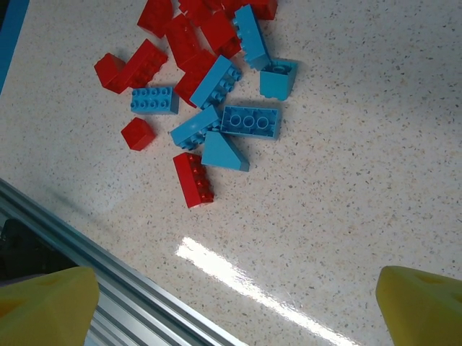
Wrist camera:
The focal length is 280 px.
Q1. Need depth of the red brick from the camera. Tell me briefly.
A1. 32.5 cm from the camera.

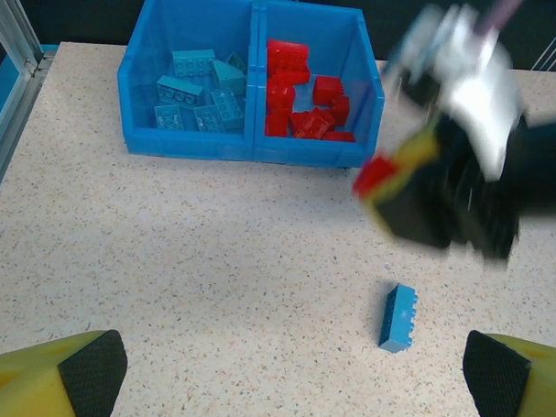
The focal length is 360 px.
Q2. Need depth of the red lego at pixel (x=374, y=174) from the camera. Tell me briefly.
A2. 25.7 cm from the camera.

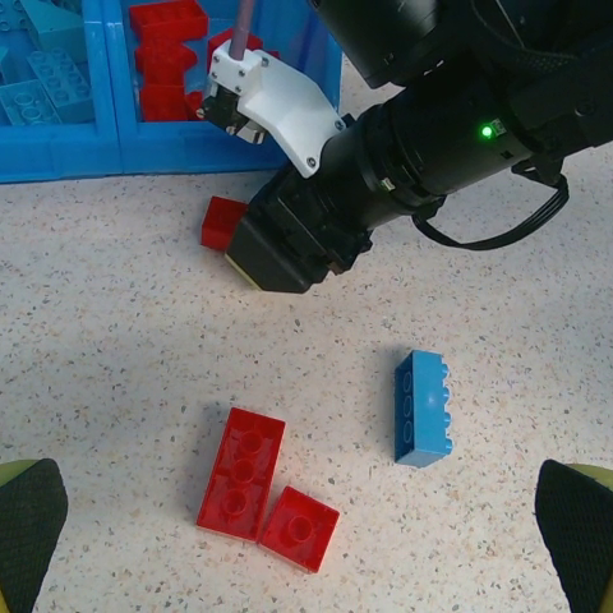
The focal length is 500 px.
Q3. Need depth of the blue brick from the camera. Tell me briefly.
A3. 28.9 cm from the camera.

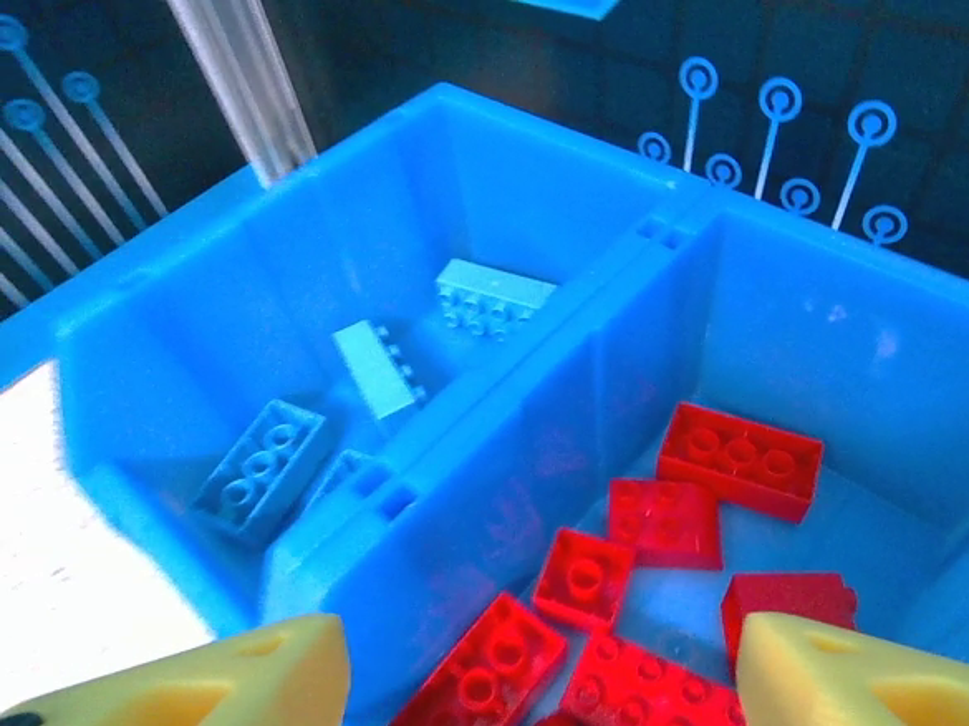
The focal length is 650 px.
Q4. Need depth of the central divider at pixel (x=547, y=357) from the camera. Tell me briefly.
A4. 20.3 cm from the camera.

